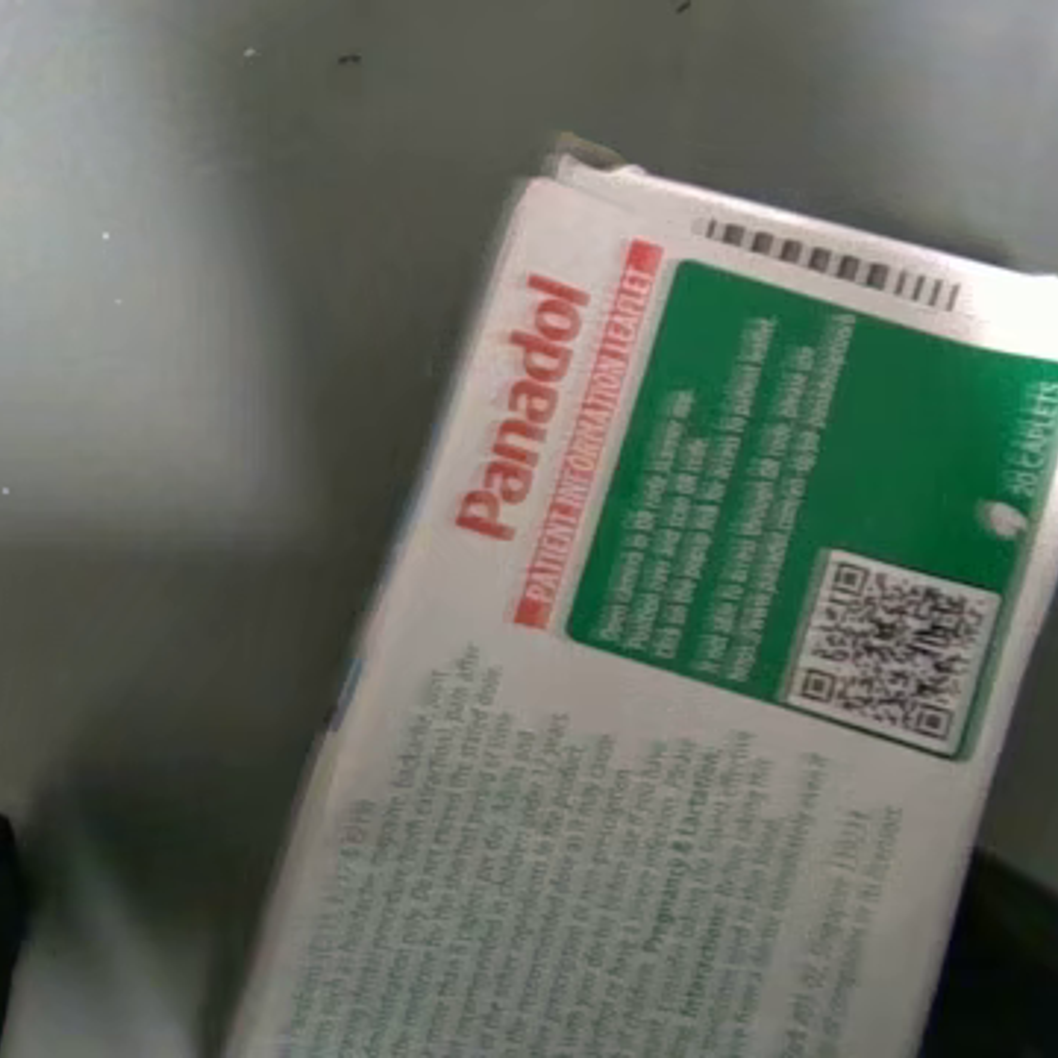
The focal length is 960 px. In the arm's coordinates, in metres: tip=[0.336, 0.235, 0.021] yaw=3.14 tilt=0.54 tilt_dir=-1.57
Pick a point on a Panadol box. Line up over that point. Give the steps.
Panadol box: at (668, 677)
Spot straight below the gripper: (430, 868)
Error right in the image ~ 0.018 m
Error up in the image ~ 0.021 m
Image right, in the arm's axes = (cos(yaw), sin(yaw)) = (cos(3.14), sin(3.14)) = (-1.000, 0.002)
Image up, in the arm's axes = (-sin(yaw), cos(yaw)) = (-0.002, -1.000)
Move = error right * image right + error up * image up = 0.018 * (-1.000, 0.002) + 0.021 * (-0.002, -1.000) = (-0.018, -0.021) m
New position = tip + move = (0.336, 0.235) + (-0.018, -0.021) = (0.318, 0.214) m
Distance to move = sqrt((-0.018)**2 + (-0.021)**2) = 0.028 m
Lined up already (within 0.02 m)? 0.028 >= 0.02, so no
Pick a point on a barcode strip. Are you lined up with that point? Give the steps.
Barcode strip: at (830, 268)
Spot straight below the gripper: (430, 868)
Error right in the image ~ 0.032 m
Error up in the image ~ 0.054 m
Image right, in the arm's axes = (cos(yaw), sin(yaw)) = (cos(3.14), sin(3.14)) = (-1.000, 0.002)
Image up, in the arm's axes = (-sin(yaw), cos(yaw)) = (-0.002, -1.000)
Move = error right * image right + error up * image up = 0.032 * (-1.000, 0.002) + 0.054 * (-0.002, -1.000) = (-0.032, -0.054) m
New position = tip + move = (0.336, 0.235) + (-0.032, -0.054) = (0.304, 0.181) m
Distance to move = sqrt((-0.032)**2 + (-0.054)**2) = 0.063 m
Lined up (within 0.02 m)? 0.063 >= 0.02, so no
